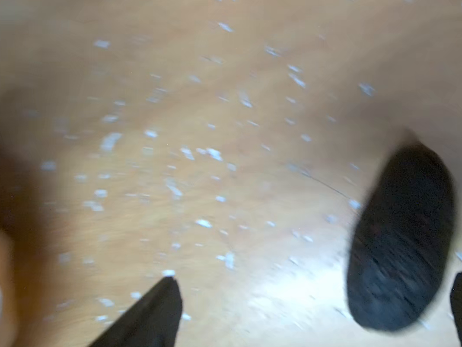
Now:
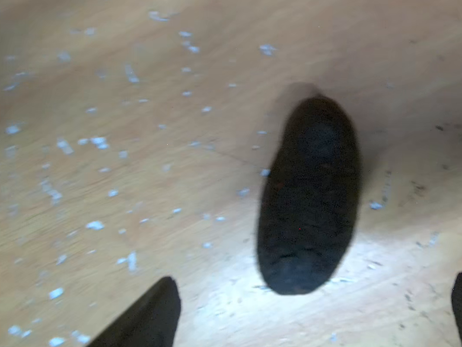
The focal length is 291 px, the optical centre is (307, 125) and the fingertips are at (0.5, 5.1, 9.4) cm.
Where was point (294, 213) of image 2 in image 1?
[387, 257]
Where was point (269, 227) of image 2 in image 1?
[363, 266]
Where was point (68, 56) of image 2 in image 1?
[198, 79]
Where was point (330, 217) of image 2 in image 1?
[424, 270]
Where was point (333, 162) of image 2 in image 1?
[429, 214]
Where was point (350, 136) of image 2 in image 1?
[447, 190]
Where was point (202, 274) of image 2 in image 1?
[287, 286]
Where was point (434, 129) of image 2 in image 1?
out of view
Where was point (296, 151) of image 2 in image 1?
[392, 196]
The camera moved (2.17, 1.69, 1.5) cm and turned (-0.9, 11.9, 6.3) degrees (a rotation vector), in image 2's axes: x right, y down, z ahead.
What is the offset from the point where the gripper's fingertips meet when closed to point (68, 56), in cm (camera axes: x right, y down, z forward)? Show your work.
In image 1: (198, 79)
Lens distortion: small
With the camera's turn undone = (198, 79) rotated by (0.9, -11.9, -6.3) degrees = (116, 86)
Parallax in x = 116 − 68 = 48 px
Pixels from centre = 116 − 307 = -191 px
Depth = (focal length × move right − pixels from centre × move ahead) / parallax = (291 × 2.17 − (-191) × 1.5) / 48 = (631.47 − (-286.5)) / 48 = 917.97 / 48 = 19.1 cm
Right of the camera ≈ -15.8 cm
Down from the camera ≈ -4.2 cm
From the fingertips = (right, down, depth) − fingertips = (-15.8, -4.2, 19.1) − (0.5, 5.1, 9.4) = (-16.3, -9.3, 9.7) cm
Between the fingers? no
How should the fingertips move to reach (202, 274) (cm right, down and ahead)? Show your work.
In image 1: (287, 286)
Lens distortion: small
With the camera's turn undone = (287, 286) rotated by (0.9, -11.9, -6.3) degrees = (243, 289)
Parallax in x = 243 − 202 = 41 px
Pixels from centre = 243 − 307 = -64 px
Depth = (focal length × move right − pixels from centre × move ahead) / parallax = (291 × 2.17 − (-64) × 1.5) / 41 = (631.47 − (-96)) / 41 = 727.47 / 41 = 17.7 cm
Right of the camera ≈ -6.5 cm
Down from the camera ≈ 8.5 cm
From the fingertips = (right, down, depth) − fingertips = (-6.5, 8.5, 17.7) − (0.5, 5.1, 9.4) = (-7.0, 3.4, 8.3) cm
Between the fingers? no
